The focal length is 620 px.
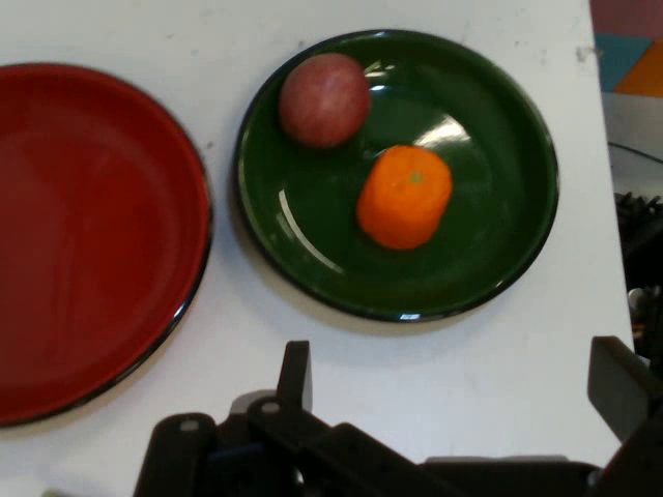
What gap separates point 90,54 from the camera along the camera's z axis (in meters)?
0.492

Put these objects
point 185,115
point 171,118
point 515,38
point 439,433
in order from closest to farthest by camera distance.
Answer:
point 439,433
point 171,118
point 185,115
point 515,38

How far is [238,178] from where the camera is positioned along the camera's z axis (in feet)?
1.394

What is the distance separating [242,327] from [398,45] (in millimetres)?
244

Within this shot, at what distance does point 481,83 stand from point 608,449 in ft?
0.891

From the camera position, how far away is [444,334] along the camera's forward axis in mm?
423

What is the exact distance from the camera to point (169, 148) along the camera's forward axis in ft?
1.426

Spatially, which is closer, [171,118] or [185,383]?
[185,383]

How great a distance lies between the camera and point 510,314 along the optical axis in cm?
43.1

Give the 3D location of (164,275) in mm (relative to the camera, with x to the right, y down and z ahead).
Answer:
(-112, 19, 419)

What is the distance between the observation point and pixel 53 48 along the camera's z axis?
49.3cm

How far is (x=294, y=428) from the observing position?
0.123m

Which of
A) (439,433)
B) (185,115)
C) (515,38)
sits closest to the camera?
(439,433)

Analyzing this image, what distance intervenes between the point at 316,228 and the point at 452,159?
117 mm

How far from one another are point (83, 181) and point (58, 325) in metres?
0.105

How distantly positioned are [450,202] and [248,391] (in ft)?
0.643

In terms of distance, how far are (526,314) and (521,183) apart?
3.76 inches

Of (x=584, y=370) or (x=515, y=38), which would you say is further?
(x=515, y=38)

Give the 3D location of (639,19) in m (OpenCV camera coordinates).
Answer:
(0.573, -0.427, 1.177)

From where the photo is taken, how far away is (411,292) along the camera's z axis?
0.420 meters

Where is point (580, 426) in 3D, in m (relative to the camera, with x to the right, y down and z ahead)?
(0.159, 0.114, 0.405)

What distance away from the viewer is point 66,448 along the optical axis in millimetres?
383

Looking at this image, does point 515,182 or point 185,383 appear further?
point 515,182
